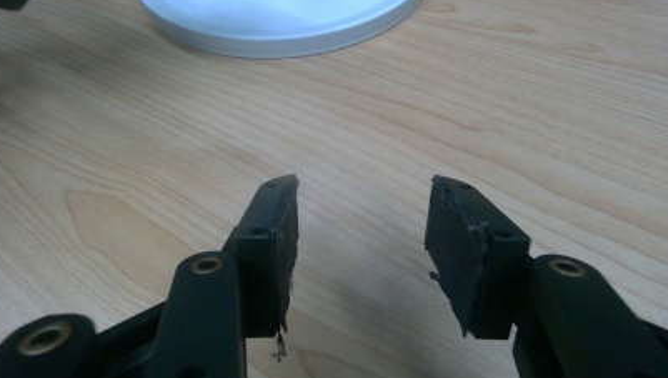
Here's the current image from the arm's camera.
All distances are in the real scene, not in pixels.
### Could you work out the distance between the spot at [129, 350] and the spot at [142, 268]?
I get 0.084 metres.

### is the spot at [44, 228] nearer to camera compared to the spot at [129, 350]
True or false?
false

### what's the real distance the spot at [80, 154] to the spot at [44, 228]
Roughly 0.040 metres in a straight line.

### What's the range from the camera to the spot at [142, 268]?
Roughly 0.139 metres.

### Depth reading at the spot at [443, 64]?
Roughly 0.200 metres.

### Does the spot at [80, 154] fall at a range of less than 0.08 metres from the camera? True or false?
false

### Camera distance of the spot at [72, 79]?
I'd estimate 0.199 metres.

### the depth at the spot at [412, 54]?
0.204 metres from the camera.

